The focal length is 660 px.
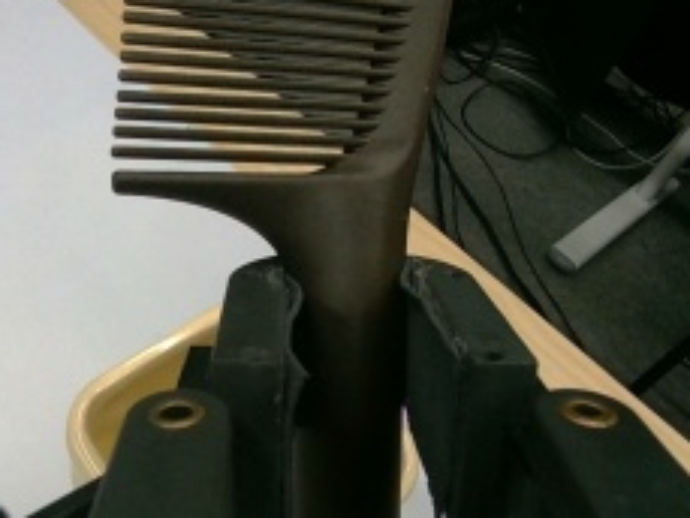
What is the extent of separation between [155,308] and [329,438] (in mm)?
249

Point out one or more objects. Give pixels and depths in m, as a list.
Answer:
- dark brown comb (317,106): 0.100 m

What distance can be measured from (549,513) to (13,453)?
0.258 metres

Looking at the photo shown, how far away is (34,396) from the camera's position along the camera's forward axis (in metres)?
0.281

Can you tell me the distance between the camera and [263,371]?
2.87 inches

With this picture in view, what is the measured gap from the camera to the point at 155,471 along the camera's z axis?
0.195 ft

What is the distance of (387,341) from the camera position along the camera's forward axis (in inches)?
3.86

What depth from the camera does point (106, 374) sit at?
0.182 m

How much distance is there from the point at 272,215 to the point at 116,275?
0.262 meters

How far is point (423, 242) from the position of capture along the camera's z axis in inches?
17.13

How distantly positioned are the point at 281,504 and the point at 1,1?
501 millimetres

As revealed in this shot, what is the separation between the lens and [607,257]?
4.865ft

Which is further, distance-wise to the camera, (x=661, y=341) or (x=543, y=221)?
(x=543, y=221)

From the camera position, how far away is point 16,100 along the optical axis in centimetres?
39.8

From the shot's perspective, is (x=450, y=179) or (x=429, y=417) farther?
(x=450, y=179)

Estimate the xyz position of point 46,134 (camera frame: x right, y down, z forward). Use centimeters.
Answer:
(-18.2, -7.6, 38.6)

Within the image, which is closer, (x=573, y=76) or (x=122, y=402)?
(x=122, y=402)

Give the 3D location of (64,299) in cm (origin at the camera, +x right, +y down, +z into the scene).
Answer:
(-14.1, 2.0, 31.7)
